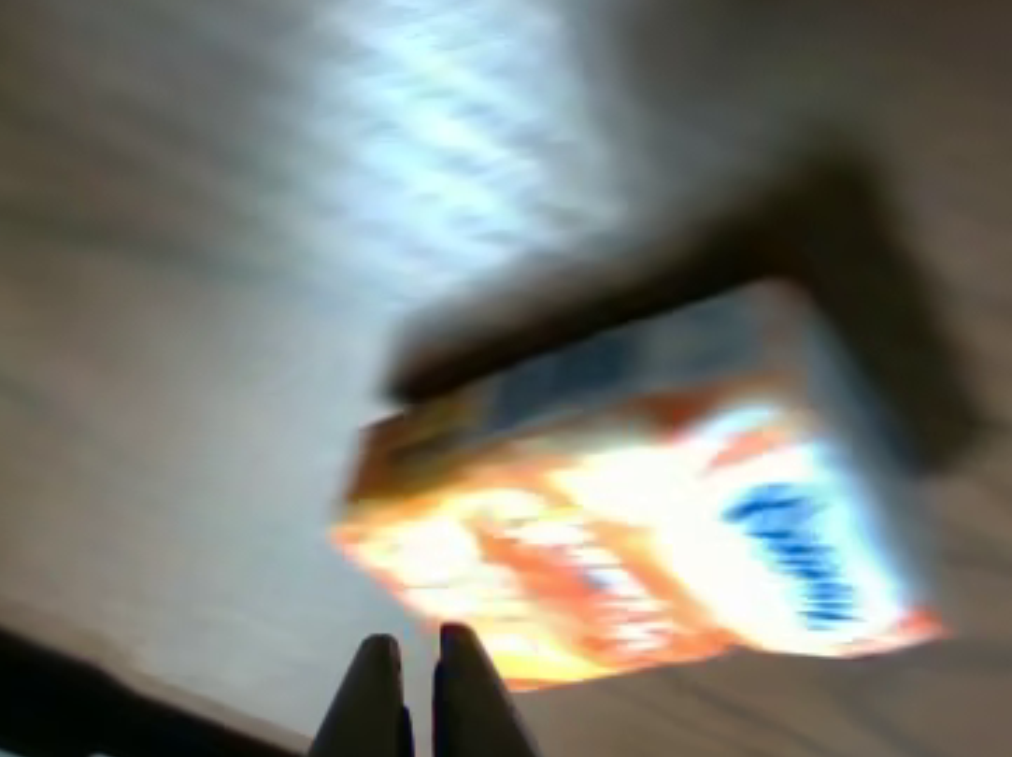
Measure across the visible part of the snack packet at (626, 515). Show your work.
True size ≈ 4.8 cm
Opposite edges: (572, 350), (673, 659)
Size in the image = √((673 − 572)² + (659 − 350)²) = 325 px
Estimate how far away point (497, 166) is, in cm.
11.8
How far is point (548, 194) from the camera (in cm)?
11.9
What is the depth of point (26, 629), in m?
0.268
